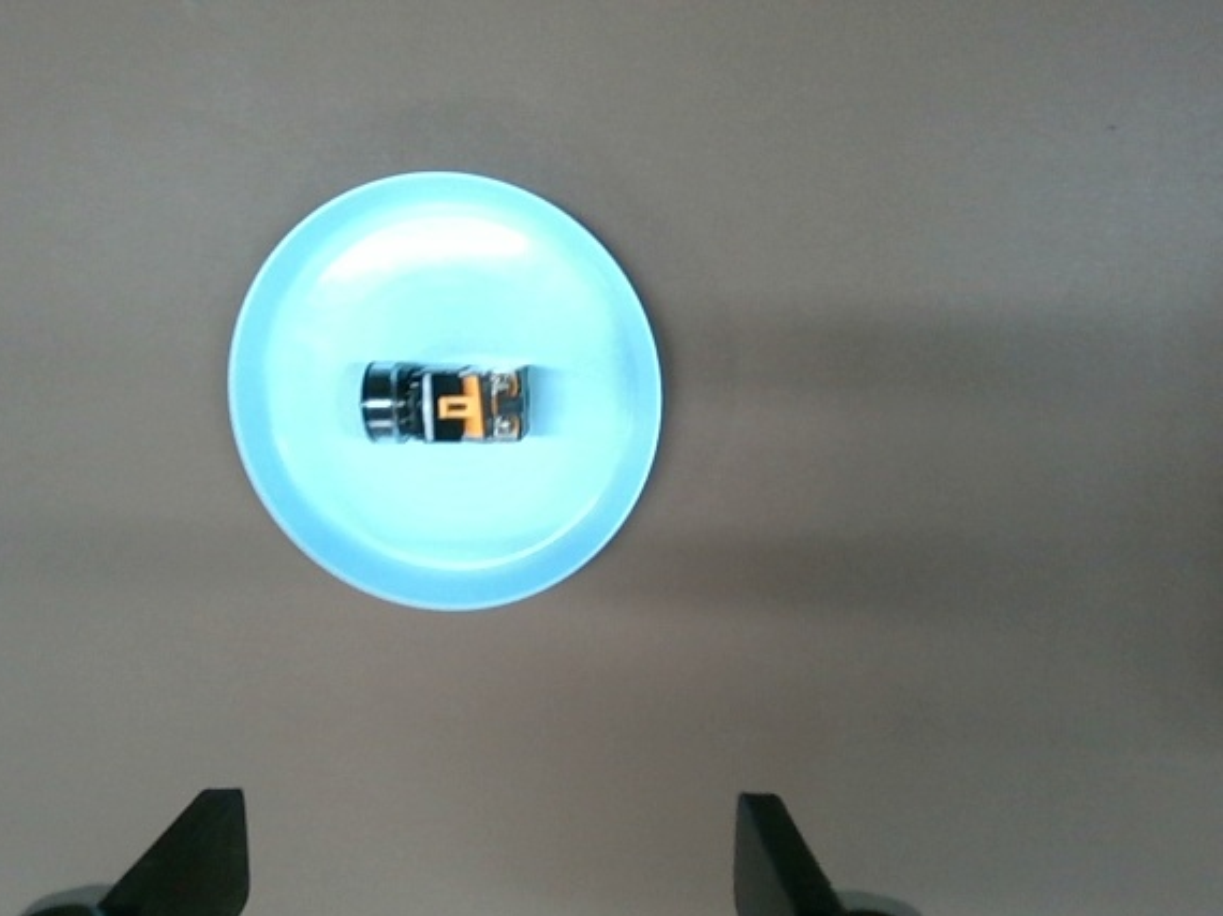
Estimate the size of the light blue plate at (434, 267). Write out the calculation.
Physical size ≈ 18.4 cm
Opposite edges: (445, 174), (445, 608)
Apparent size = 608 - 174 = 434 px
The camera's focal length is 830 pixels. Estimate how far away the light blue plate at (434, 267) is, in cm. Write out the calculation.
Distance from the camera = focal length × physical size / apparent size = 830 × 18.4 / 434 = 35.2 cm
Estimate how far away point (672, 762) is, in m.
0.413
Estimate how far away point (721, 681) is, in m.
0.398
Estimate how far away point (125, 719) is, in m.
0.431
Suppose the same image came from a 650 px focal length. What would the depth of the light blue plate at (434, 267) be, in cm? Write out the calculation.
Distance from the camera = focal length × physical size / apparent size = 650 × 18.4 / 434 = 27.6 cm
